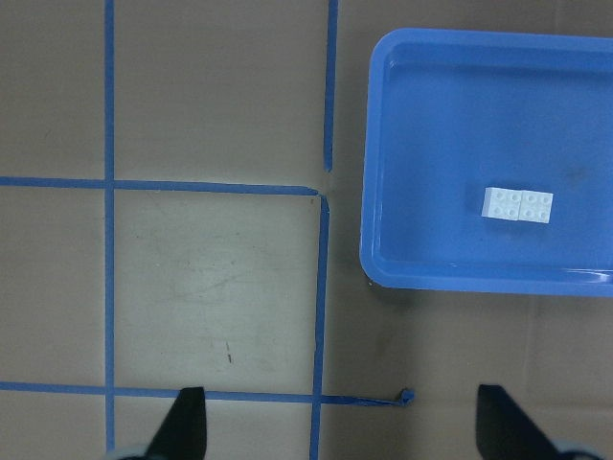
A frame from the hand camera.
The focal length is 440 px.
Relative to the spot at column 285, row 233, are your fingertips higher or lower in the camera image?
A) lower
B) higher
A
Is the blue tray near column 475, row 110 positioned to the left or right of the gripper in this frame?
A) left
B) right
B
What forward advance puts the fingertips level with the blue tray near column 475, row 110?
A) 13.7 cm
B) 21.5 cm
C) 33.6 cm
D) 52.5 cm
C
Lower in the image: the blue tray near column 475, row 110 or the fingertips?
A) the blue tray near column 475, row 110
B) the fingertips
B
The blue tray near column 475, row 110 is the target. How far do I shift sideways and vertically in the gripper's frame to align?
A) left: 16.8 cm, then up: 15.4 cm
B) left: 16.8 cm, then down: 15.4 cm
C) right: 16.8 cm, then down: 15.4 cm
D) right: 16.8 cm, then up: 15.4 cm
D
